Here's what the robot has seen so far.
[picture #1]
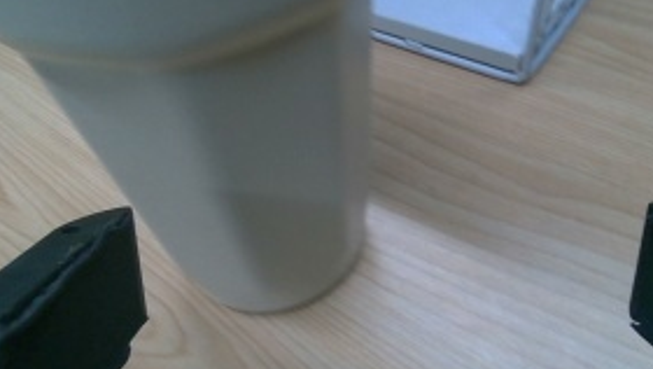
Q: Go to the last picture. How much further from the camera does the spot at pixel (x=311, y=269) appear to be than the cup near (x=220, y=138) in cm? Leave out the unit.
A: 4.9
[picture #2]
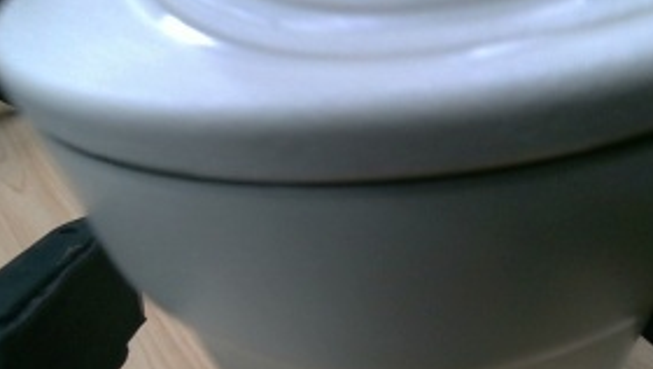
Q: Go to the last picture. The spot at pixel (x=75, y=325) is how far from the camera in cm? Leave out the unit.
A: 6.6
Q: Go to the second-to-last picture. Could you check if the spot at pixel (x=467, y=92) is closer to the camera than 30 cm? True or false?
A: true
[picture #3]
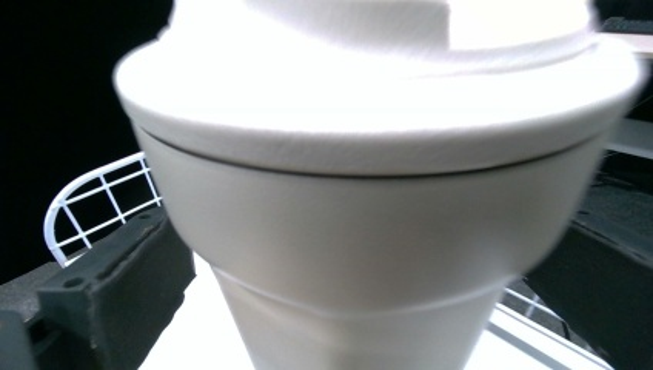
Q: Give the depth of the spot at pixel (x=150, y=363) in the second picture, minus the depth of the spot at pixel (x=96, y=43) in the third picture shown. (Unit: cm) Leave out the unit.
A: -57.2
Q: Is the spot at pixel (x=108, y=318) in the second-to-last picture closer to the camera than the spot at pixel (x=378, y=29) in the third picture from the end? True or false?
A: true
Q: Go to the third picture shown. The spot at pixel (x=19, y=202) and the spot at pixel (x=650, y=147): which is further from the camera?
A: spot at pixel (x=650, y=147)
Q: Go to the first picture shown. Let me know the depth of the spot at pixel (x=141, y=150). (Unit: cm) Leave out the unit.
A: 11.4
